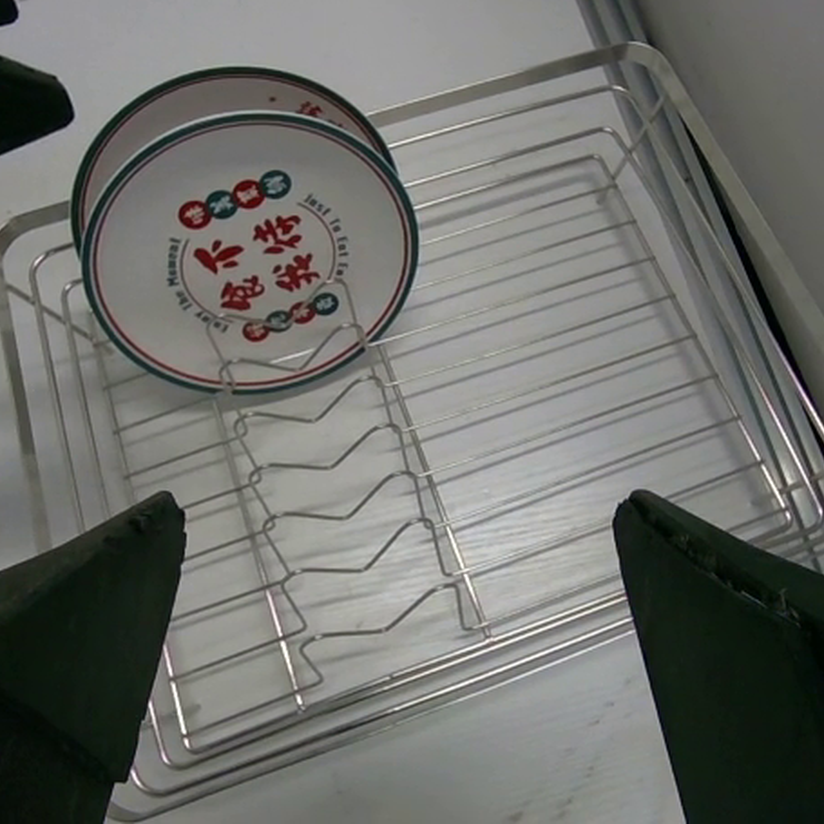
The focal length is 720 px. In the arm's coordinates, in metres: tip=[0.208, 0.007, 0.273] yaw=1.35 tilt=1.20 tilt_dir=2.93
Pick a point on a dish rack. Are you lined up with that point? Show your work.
Dish rack: pixel (578, 372)
Spot straight below the gripper: (407, 604)
Error right in the picture ≈ 0.113 m
Error up in the picture ≈ 0.145 m
Picture right, in the arm's axes = (cos(yaw), sin(yaw)) = (cos(1.35), sin(1.35)) = (0.219, 0.976)
Picture up, in the arm's axes = (-sin(yaw), cos(yaw)) = (-0.976, 0.219)
Move = error right * picture right + error up * picture up = 0.113 * (0.219, 0.976) + 0.145 * (-0.976, 0.219) = (-0.117, 0.142) m
Goal = tip + move = (0.208, 0.007) + (-0.117, 0.142) = (0.091, 0.149) m
Length of the move = sqrt((-0.117)^2 + 0.142^2) = 0.184 m
Lined up (within 0.02 m)? 0.184 >= 0.02, so no
